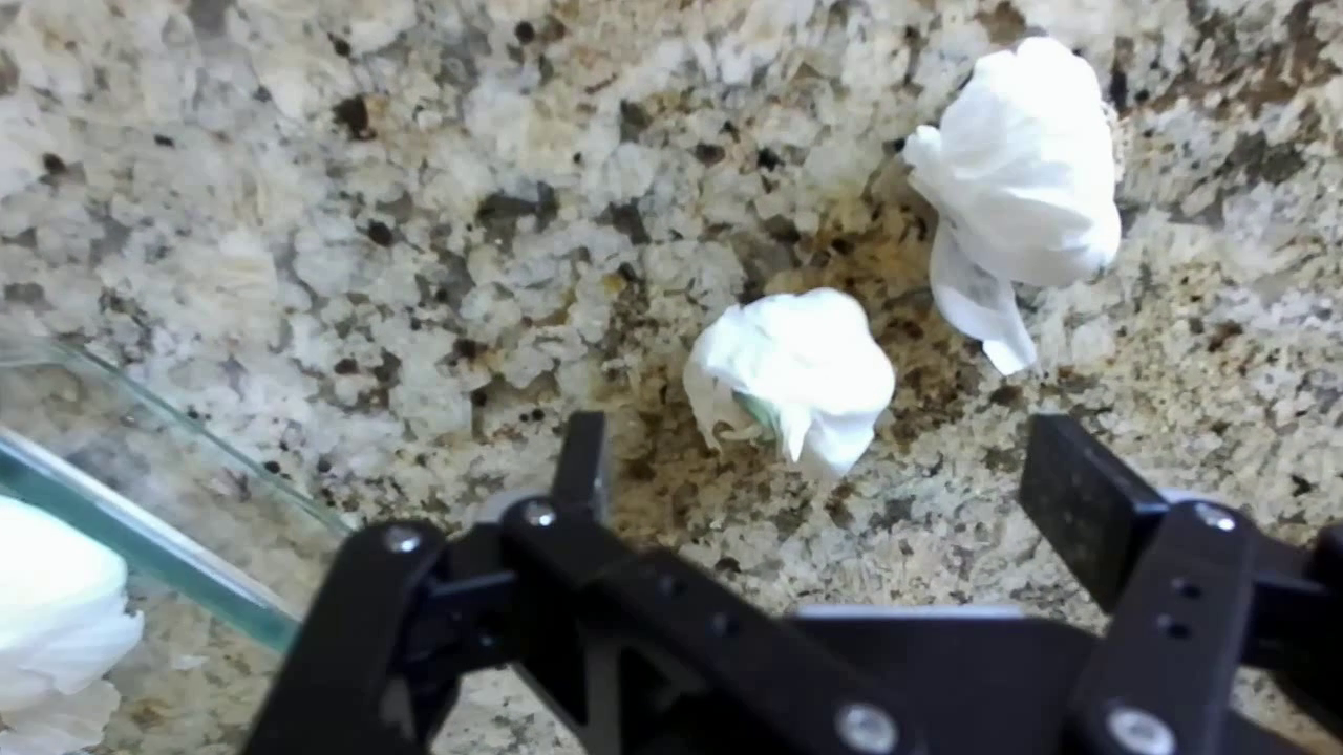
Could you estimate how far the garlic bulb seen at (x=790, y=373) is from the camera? 18.1 centimeters
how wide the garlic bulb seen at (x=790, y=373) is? 5.0 centimeters
